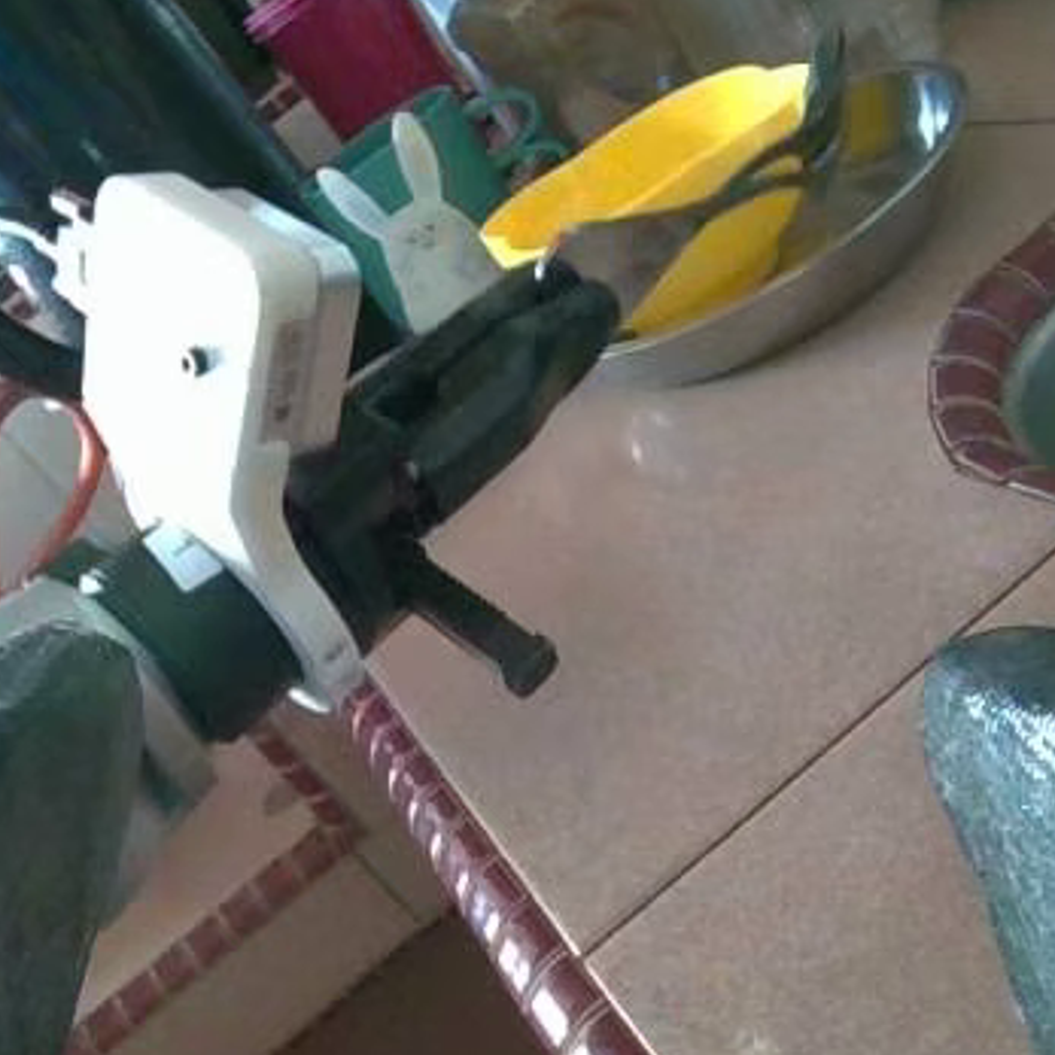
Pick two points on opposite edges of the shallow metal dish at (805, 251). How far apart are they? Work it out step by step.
True size ≈ 12.1 cm
Endpoints: (688, 381), (959, 81)
Size in pixels = √((959 − 688)² + (381 − 81)²) = 404 px
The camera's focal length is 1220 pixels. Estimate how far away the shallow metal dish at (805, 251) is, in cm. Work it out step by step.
Distance from the camera = focal length × true size ÷ size in pixels = 1220 × 12.1 ÷ 404 = 36.5 cm
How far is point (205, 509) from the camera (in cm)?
22.4
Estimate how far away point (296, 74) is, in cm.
82.8
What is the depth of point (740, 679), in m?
0.27
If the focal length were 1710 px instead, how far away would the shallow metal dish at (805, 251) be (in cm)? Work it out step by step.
Distance from the camera = focal length × true size ÷ size in pixels = 1710 × 12.1 ÷ 404 = 51.2 cm
